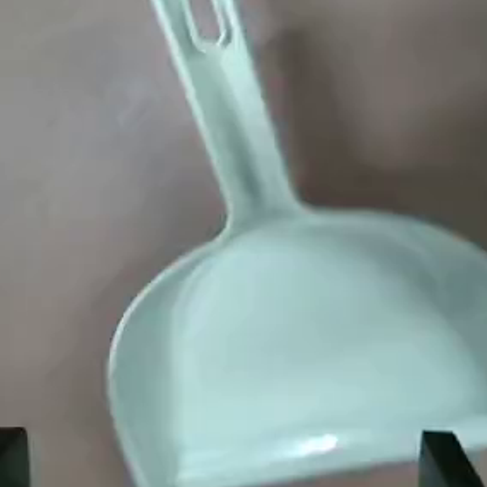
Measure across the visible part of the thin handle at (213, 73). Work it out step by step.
True size ≈ 3.4 cm
Edges: (184, 83), (253, 60)
Size in the image = √((253 - 184)² + (83 - 60)²) = 73 px
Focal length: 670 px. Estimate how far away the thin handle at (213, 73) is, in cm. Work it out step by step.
Depth = focal length × true size / size in the image = 670 × 3.4 / 73 = 31.2 cm
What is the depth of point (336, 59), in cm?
34.5
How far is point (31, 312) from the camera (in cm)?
39.8
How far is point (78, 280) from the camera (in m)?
0.390
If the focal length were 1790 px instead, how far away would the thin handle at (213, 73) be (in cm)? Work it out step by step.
Depth = focal length × true size / size in the image = 1790 × 3.4 / 73 = 83.4 cm
